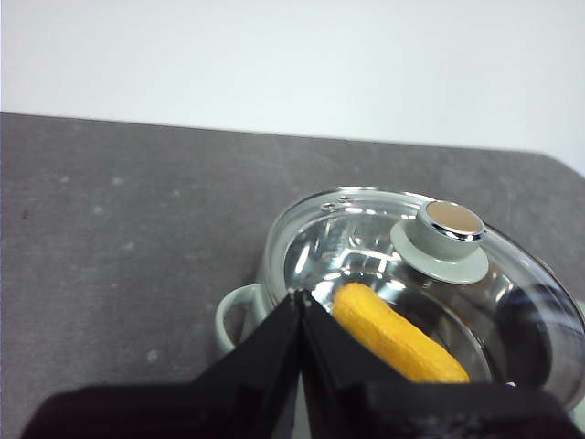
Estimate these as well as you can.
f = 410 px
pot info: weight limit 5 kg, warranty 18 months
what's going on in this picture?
a dark gripper is reaching toward a pot with a shiny lid that has a yellow, corn-like object on it, all on a dark speckled surface.
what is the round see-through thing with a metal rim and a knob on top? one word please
lid
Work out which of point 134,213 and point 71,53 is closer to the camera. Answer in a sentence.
Pretty sure it's point 134,213.
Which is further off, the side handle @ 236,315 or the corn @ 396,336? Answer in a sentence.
The more distant is the side handle.
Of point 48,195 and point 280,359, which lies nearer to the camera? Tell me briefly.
Closer: point 280,359
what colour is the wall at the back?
the wall at the back is white.
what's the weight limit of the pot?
the pot's weight limit is 5 kg.
